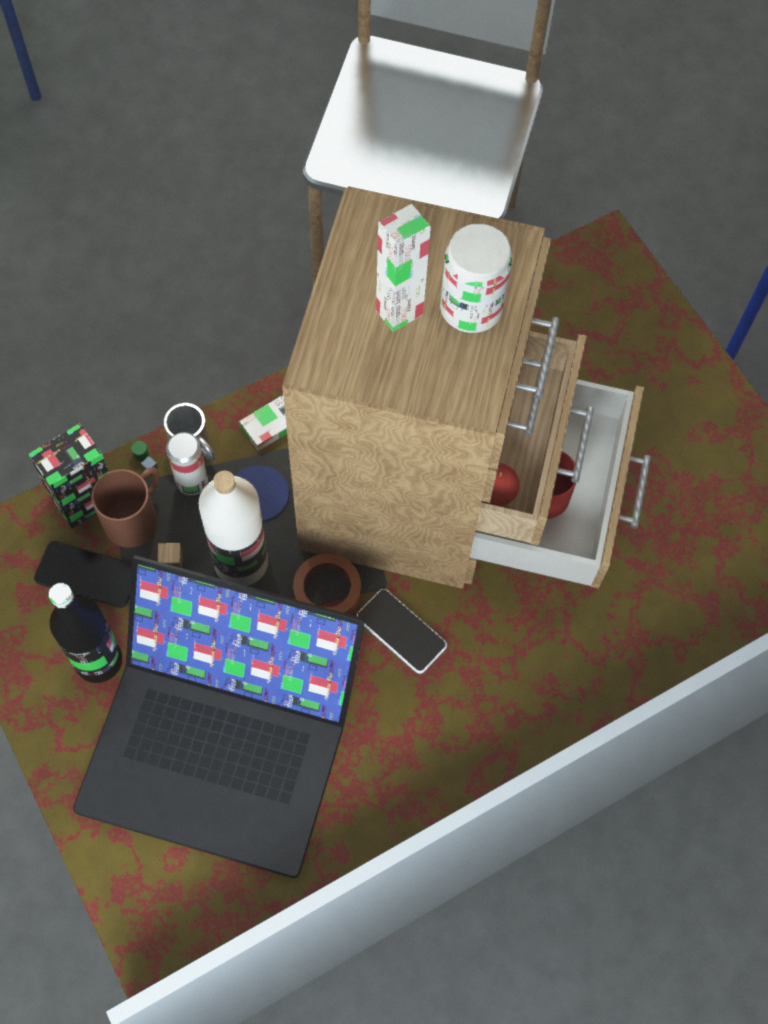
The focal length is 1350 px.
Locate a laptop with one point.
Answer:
[223,718]

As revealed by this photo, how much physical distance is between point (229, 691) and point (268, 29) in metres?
2.160

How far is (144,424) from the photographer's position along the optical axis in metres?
3.096

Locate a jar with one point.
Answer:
[475,278]

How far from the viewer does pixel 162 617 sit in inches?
79.68

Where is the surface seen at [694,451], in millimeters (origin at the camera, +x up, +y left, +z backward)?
(103, -526, -2282)

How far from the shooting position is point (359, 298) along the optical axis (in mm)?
1751

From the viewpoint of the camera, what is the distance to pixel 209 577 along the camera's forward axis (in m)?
1.965

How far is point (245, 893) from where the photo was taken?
1.977 metres

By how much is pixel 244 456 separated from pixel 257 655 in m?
0.393

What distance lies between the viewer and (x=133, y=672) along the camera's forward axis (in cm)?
209.5

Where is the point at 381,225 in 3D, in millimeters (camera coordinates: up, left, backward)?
(333, 3, -1565)

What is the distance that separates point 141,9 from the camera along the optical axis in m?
3.593

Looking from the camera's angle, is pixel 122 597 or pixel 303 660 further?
pixel 122 597

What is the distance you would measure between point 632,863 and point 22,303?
6.205 ft

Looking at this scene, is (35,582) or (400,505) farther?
(35,582)

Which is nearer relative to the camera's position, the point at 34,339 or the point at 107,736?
the point at 107,736

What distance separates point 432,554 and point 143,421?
1.234 metres

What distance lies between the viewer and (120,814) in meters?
2.007
